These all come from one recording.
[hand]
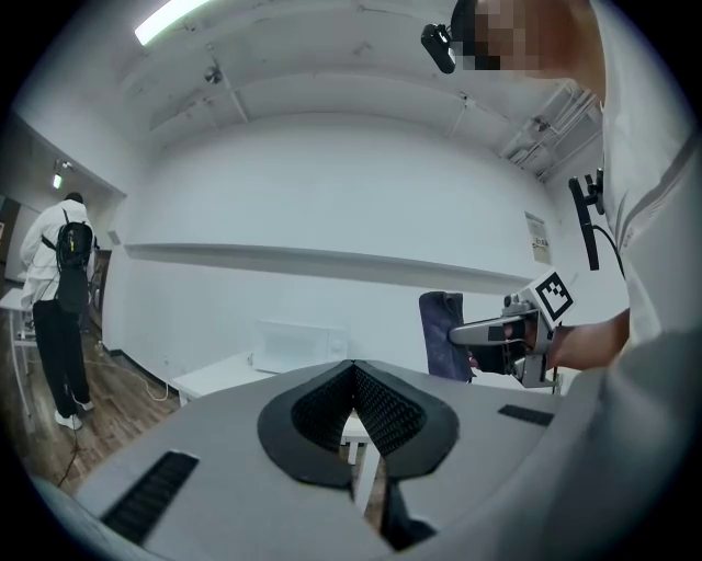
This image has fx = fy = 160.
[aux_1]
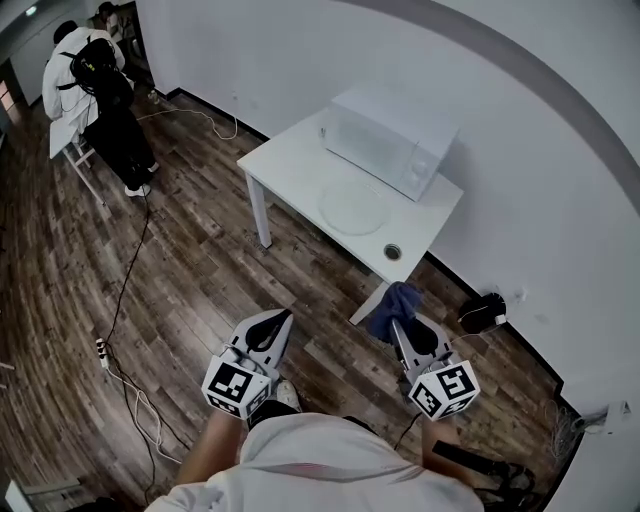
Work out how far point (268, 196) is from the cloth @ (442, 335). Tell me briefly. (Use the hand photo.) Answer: ~147.0 cm
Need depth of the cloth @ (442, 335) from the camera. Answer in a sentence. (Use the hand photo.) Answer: Its depth is about 21.8 cm.
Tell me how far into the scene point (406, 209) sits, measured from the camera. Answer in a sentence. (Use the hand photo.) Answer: It's roughly 118.0 cm from the lens.
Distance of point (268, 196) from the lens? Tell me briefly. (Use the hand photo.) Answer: Maybe 118.1 cm.
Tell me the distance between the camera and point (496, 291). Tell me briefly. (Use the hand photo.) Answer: About 125.7 cm.
